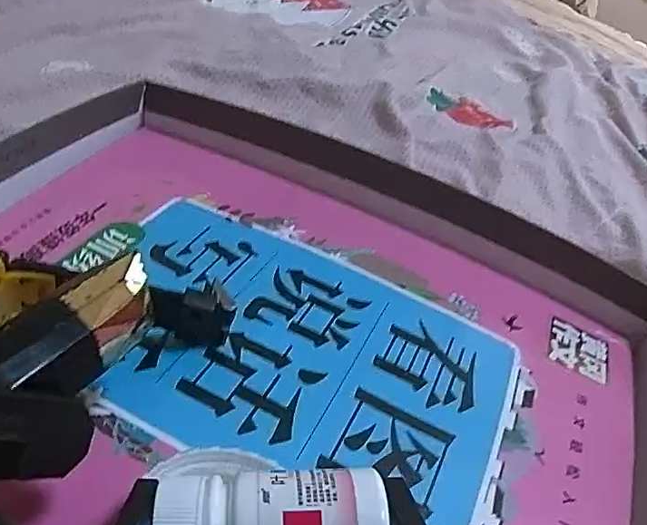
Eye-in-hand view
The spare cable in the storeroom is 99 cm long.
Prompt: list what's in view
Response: pink and blue book, shallow box, white bottle, printed fabric, black and yellow gripper parts

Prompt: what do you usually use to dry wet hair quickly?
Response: a hair dryer

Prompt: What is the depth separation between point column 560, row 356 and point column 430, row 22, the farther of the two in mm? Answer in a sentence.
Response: Compared with point column 560, row 356, point column 430, row 22 is farther from the lens by 390 mm.

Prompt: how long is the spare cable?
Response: The spare cable is 99 cm long.

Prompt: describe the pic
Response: A pink and blue Chinese book lies in a shallow dark-edged box on printed fabric, with a white bottle at the bottom and black and yellow gripper parts at the left.

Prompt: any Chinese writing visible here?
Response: Yes, there are large dark Chinese characters on a blue panel.

